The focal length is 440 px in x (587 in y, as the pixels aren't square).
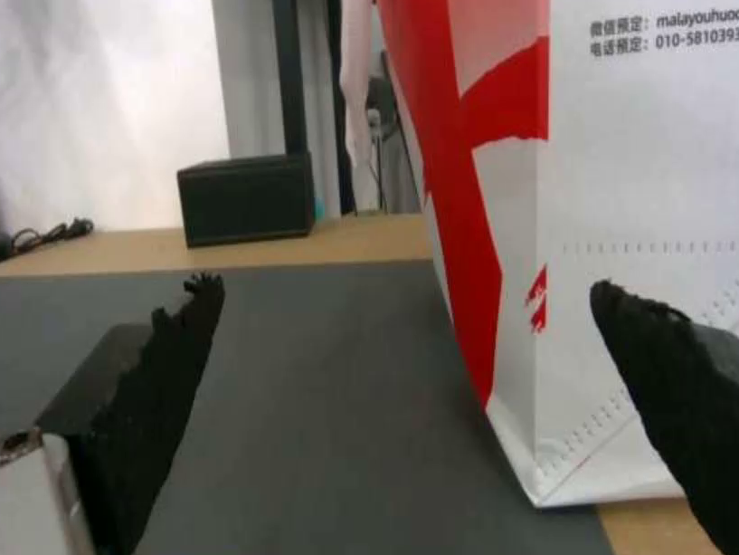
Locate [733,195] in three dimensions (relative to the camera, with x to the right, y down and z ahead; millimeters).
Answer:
(145, -25, 176)

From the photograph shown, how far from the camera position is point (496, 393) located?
22.8 cm

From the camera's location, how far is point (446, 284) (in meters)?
0.26

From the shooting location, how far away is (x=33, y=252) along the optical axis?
0.78 metres

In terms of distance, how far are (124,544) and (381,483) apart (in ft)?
0.60

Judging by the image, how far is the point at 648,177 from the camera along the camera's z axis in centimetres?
18.0

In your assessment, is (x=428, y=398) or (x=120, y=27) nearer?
(x=428, y=398)

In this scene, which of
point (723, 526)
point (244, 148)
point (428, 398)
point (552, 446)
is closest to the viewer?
point (723, 526)

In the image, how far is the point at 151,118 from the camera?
2.780ft

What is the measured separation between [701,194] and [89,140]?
100.0 centimetres

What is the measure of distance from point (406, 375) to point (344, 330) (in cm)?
9.3

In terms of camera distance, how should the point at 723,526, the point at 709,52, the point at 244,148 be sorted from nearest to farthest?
the point at 723,526 < the point at 709,52 < the point at 244,148

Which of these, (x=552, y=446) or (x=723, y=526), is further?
(x=552, y=446)

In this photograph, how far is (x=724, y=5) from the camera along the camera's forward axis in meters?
0.17

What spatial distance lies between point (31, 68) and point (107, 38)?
0.18 m

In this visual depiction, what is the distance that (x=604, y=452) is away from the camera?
7.96 inches

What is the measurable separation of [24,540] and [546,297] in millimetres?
186

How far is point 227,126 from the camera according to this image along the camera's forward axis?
0.83 metres

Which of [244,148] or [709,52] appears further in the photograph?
[244,148]

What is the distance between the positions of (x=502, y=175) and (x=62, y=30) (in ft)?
3.17

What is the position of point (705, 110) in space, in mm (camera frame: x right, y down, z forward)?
(132, -49, 173)

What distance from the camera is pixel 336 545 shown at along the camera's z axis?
213 millimetres

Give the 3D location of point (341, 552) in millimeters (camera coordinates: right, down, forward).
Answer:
(-14, 100, 210)
